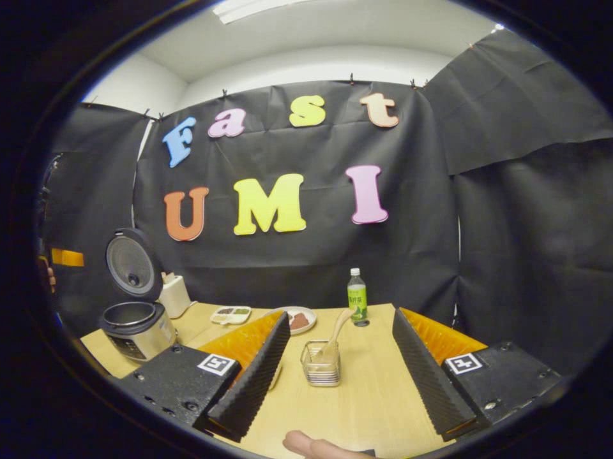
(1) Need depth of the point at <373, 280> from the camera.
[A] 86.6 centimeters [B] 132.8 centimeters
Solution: A
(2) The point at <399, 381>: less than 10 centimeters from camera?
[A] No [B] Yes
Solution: A
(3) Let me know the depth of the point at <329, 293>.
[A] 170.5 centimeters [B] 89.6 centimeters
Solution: B
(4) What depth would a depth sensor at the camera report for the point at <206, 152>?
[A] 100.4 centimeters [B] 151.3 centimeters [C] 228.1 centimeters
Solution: A
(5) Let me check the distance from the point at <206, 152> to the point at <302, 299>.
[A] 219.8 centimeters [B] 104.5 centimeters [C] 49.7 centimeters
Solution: B
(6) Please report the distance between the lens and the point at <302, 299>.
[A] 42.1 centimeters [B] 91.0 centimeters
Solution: B
